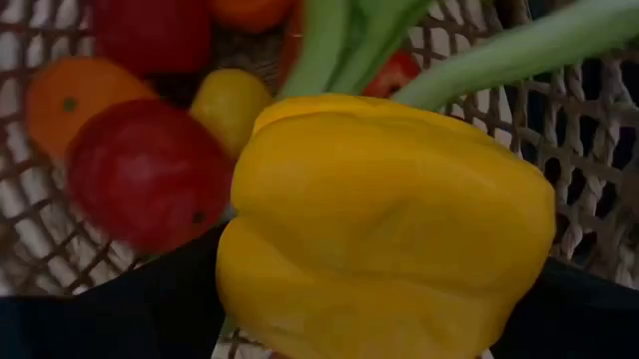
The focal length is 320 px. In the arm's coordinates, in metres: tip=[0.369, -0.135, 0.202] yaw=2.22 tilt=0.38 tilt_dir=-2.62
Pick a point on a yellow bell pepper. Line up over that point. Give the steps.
Yellow bell pepper: at (389, 219)
Where the gripper would land: (351, 239)
Offset right in the picture ~ 0.001 m
Offset up in the picture ~ 0.012 m
Picture right, in the arm's axes = (cos(yaw), sin(yaw)) = (cos(2.22), sin(2.22)) = (-0.605, 0.797)
Picture up, in the arm's axes = (-sin(yaw), cos(yaw)) = (-0.797, -0.605)
Move = offset right * picture right + offset up * picture up = 0.001 * (-0.605, 0.797) + 0.012 * (-0.797, -0.605) = (-0.010, -0.006) m
Target = tip + move = (0.369, -0.135) + (-0.010, -0.006) = (0.359, -0.141) m
Distance to move = sqrt((-0.010)**2 + (-0.006)**2) = 0.012 m
Lined up to begin with (within 0.02 m)? 0.012 < 0.02, so yes
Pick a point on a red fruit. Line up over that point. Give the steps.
Red fruit: at (145, 170)
Where the gripper would land: (351, 239)
Offset right in the picture ~ -0.088 m
Offset up in the picture ~ 0.027 m
Picture right, in the arm's axes = (cos(yaw), sin(yaw)) = (cos(2.22), sin(2.22)) = (-0.605, 0.797)
Picture up, in the arm's axes = (-sin(yaw), cos(yaw)) = (-0.797, -0.605)
Move = offset right * picture right + offset up * picture up = -0.088 * (-0.605, 0.797) + 0.027 * (-0.797, -0.605) = (0.032, -0.086) m
Target = tip + move = (0.369, -0.135) + (0.032, -0.086) = (0.401, -0.221) m
Distance to move = sqrt(0.032**2 + (-0.086)**2) = 0.092 m
Lined up to begin with (within 0.02 m)? 0.092 >= 0.02, so no
